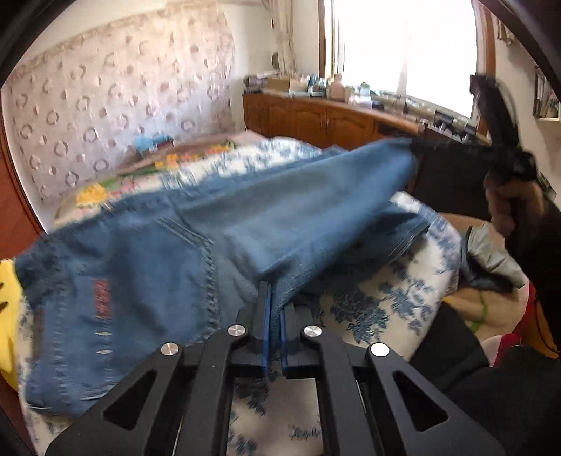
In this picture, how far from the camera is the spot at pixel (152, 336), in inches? roughly 5.6 inches
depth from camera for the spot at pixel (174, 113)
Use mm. roughly 1685 millimeters
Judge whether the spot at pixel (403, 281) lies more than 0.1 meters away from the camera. yes
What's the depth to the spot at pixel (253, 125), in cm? roughly 208.6 centimeters
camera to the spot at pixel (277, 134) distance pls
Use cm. roughly 190.1 centimeters
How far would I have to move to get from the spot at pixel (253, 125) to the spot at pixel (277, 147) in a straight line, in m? roughly 1.867 meters
